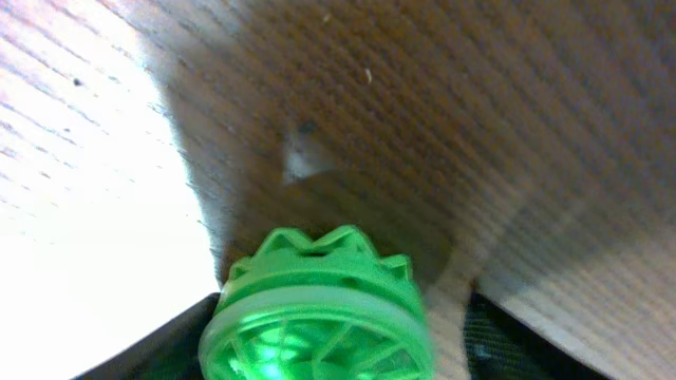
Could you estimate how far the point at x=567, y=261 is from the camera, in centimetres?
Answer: About 8.7 centimetres.
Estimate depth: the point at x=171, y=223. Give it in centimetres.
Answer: About 8.3 centimetres.
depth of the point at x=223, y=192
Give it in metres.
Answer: About 0.078 metres.
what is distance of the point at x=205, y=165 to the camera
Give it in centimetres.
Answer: About 7.4 centimetres.
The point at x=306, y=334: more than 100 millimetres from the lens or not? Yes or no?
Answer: No.
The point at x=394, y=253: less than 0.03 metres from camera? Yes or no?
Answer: No.
